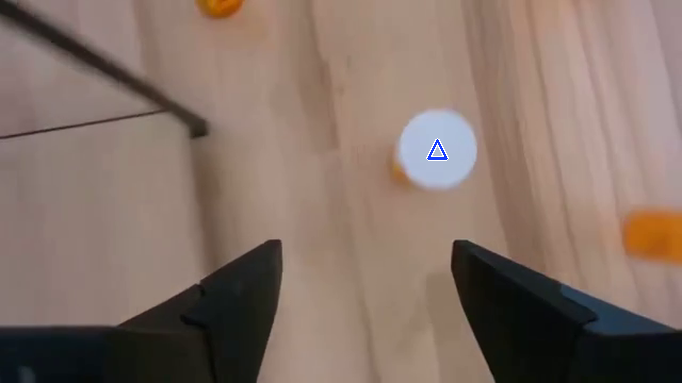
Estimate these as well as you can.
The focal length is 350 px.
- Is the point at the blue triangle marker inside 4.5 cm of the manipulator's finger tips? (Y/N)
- N
